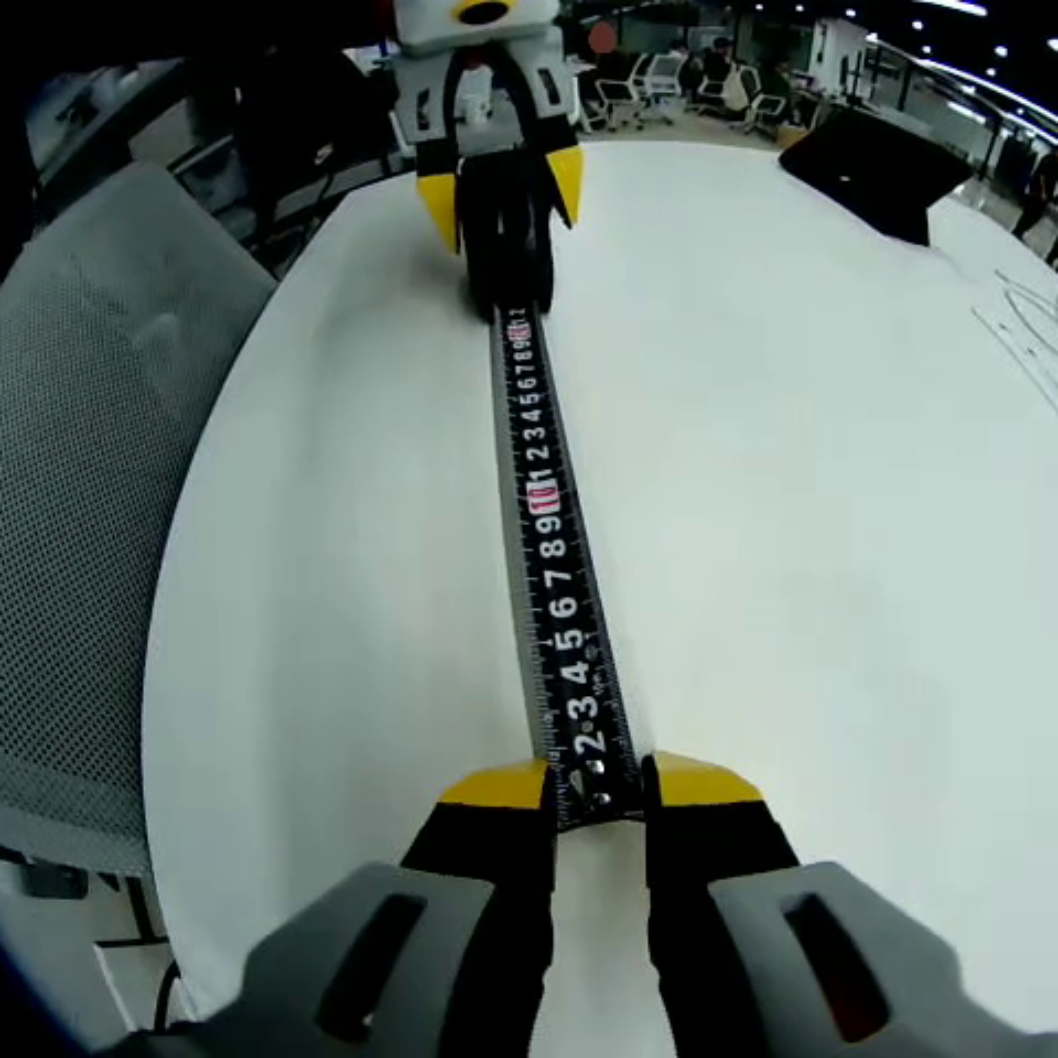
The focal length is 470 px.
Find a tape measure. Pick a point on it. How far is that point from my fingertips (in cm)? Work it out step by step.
Where the fingertips would meet: pixel (600, 755), depth ≈ 12.5 cm
Tape measure: pixel (565, 651), depth ≈ 13.3 cm
Forward = object depth - fingertip depth = 13.3 - 12.5 = 0.8 cm
Right of the fingertips ≈ -1.0 cm
Down from the fingertips ≈ -3.0 cm
Total distance = sqrt(forward^2 + right^2 + down^2) = sqrt(0.8^2 + (-1.0)^2 + (-3.0)^2) = 3.3 cm
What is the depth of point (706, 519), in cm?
16.5
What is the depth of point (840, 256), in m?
0.28
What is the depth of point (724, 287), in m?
0.24
